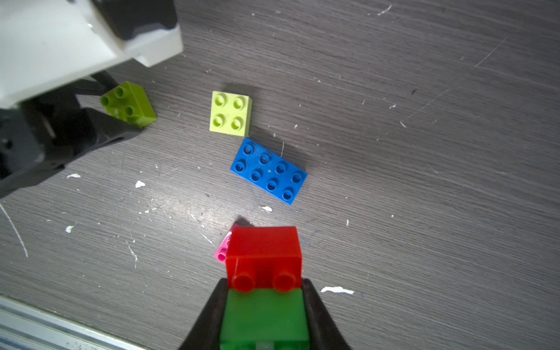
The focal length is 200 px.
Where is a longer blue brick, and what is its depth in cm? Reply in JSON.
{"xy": [268, 170], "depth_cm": 17.4}
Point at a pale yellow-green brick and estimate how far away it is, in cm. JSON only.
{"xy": [231, 113], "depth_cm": 16.8}
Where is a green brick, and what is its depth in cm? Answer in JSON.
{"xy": [264, 315], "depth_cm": 7.1}
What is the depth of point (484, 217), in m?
0.184
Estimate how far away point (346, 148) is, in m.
0.184
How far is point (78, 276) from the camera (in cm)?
24.0
